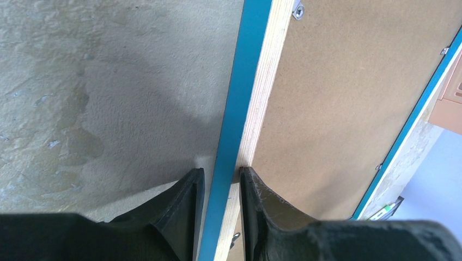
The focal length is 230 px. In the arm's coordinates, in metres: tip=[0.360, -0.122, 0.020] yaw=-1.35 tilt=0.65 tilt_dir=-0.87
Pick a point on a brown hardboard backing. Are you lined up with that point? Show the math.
Brown hardboard backing: at (361, 57)
Spot straight below the gripper: (216, 166)
Gap right in the image ≈ 0.134 m
Gap up in the image ≈ 0.054 m
Image right, in the arm's axes = (cos(yaw), sin(yaw)) = (cos(-1.35), sin(-1.35)) = (0.219, -0.976)
Image up, in the arm's axes = (-sin(yaw), cos(yaw)) = (0.976, 0.219)
Move = gap right × image right + gap up × image up = 0.134 × (0.219, -0.976) + 0.054 × (0.976, 0.219) = (0.082, -0.119) m
Target = tip + move = (0.360, -0.122) + (0.082, -0.119) = (0.442, -0.241) m
Distance to move = √(0.082² + (-0.119)²) = 0.145 m
Lined up (within 0.02 m)? 0.145 ≥ 0.02, so no
